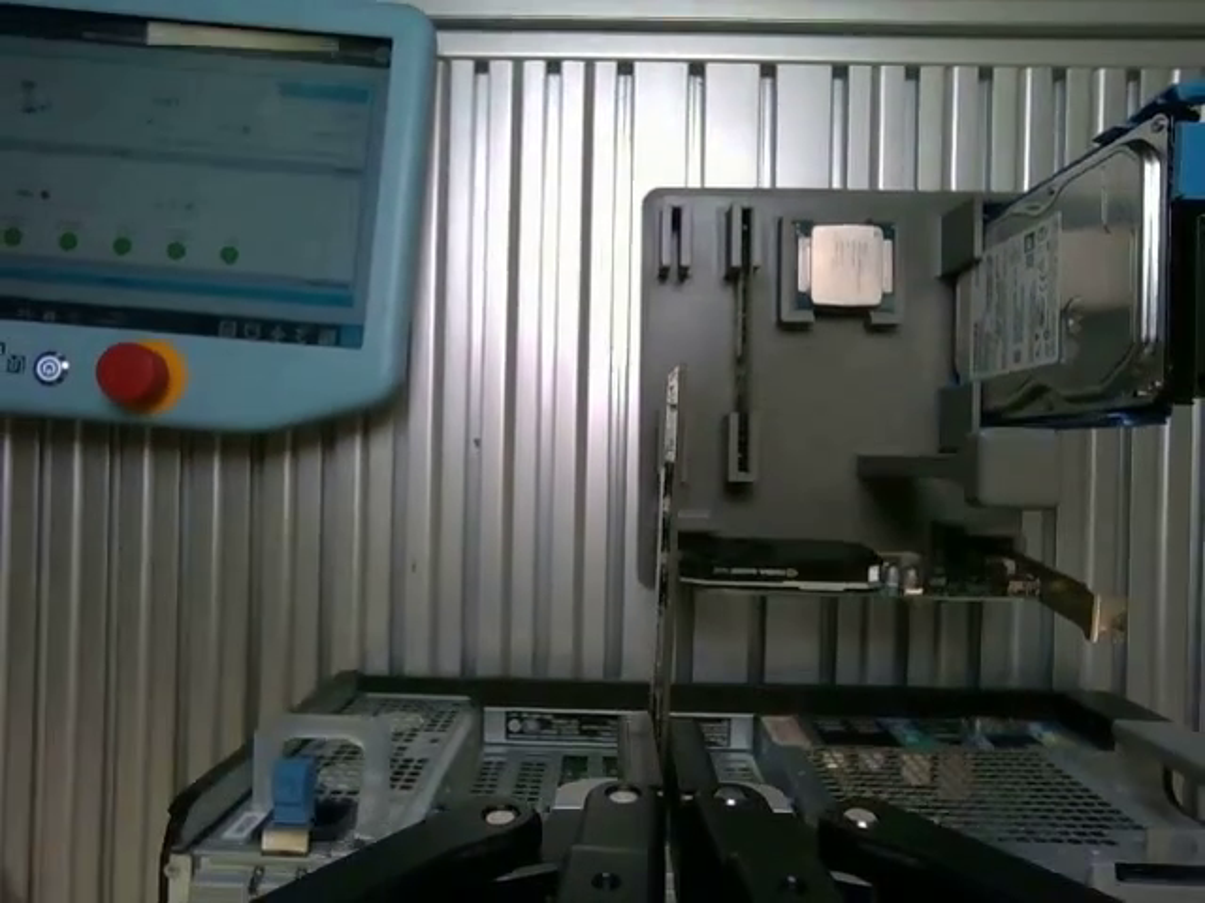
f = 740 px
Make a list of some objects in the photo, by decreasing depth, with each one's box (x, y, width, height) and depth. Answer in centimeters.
1. silver CPU processor: [796, 224, 98, 85], 38.6 cm
2. silver hard drive: [960, 117, 209, 308], 29.7 cm

